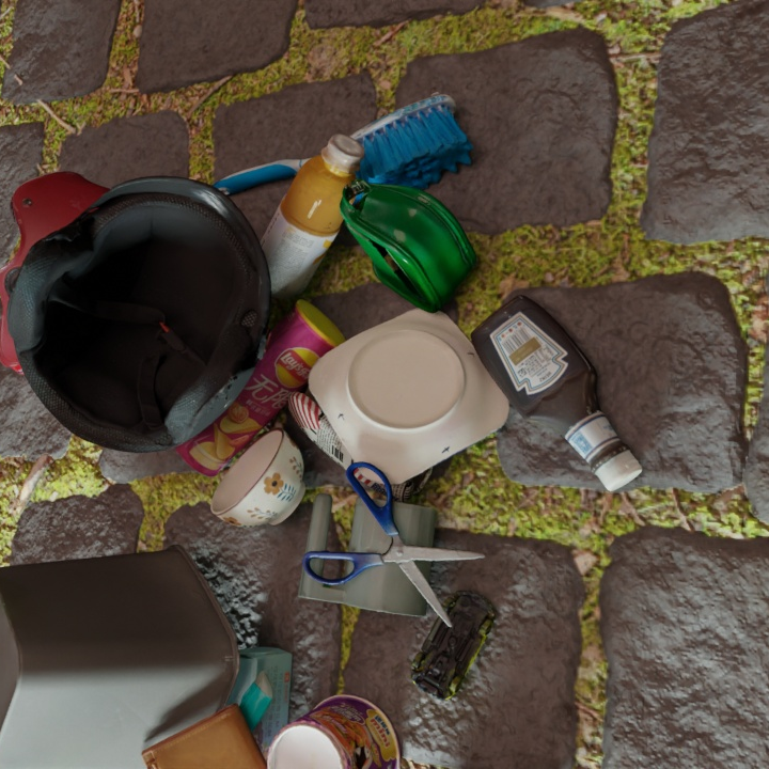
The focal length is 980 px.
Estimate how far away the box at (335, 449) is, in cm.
98.4
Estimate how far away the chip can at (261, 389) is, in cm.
105.7
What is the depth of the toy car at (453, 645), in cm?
92.4
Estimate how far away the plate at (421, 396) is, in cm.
94.9
